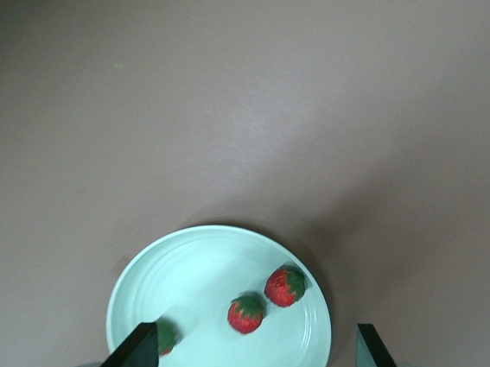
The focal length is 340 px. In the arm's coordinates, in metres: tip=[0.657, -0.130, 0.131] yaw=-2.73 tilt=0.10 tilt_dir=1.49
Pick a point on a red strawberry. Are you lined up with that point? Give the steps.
Red strawberry: at (285, 287)
Spot straight below the gripper: (274, 251)
Error right in the picture: about 0.009 m
Error up in the picture: about -0.026 m
Picture right, in the arm's axes = (cos(yaw), sin(yaw)) = (cos(-2.73), sin(-2.73)) = (-0.916, -0.400)
Picture up, in the arm's axes = (-sin(yaw), cos(yaw)) = (0.400, -0.916)
Move = error right * picture right + error up * picture up = 0.009 * (-0.916, -0.400) + (-0.026) * (0.400, -0.916) = (-0.019, 0.020) m
New position = tip + move = (0.657, -0.130) + (-0.019, 0.020) = (0.638, -0.110) m
Distance to move = sqrt((-0.019)^2 + 0.020^2) = 0.028 m
Lined up (within 0.02 m)? 0.028 >= 0.02, so no
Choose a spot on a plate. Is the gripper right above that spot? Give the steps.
Plate: at (187, 277)
Spot straight below the gripper: (274, 251)
Error right in the picture: about -0.081 m
Error up in the picture: about -0.027 m
Picture right, in the arm's axes = (cos(yaw), sin(yaw)) = (cos(-2.73), sin(-2.73)) = (-0.916, -0.400)
Picture up, in the arm's axes = (-sin(yaw), cos(yaw)) = (0.400, -0.916)
Move = error right * picture right + error up * picture up = -0.081 * (-0.916, -0.400) + (-0.027) * (0.400, -0.916) = (0.063, 0.057) m
New position = tip + move = (0.657, -0.130) + (0.063, 0.057) = (0.720, -0.073) m
Distance to move = sqrt(0.063^2 + 0.057^2) = 0.085 m
Lined up (within 0.02 m)? 0.085 >= 0.02, so no
